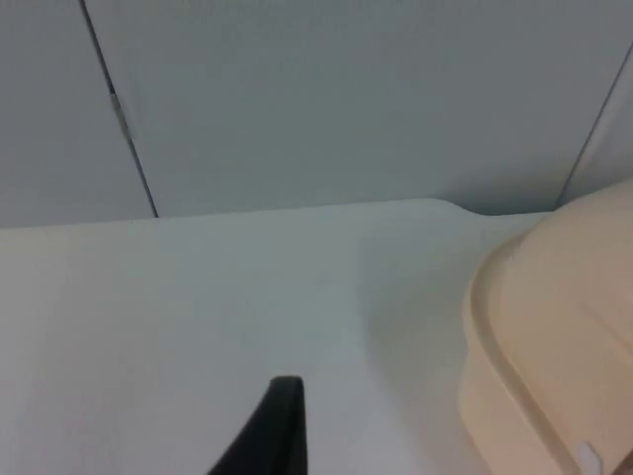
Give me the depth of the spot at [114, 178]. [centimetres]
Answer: Maybe 52.8 cm.
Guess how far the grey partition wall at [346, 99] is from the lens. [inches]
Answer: Somewhere near 19.1 in.
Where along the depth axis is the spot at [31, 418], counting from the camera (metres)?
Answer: 0.450 m.
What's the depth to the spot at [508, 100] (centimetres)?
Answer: 50.4 cm or so.
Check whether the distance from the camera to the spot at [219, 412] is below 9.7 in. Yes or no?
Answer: No
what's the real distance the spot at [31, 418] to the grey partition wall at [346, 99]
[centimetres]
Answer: I get 33.9 cm.
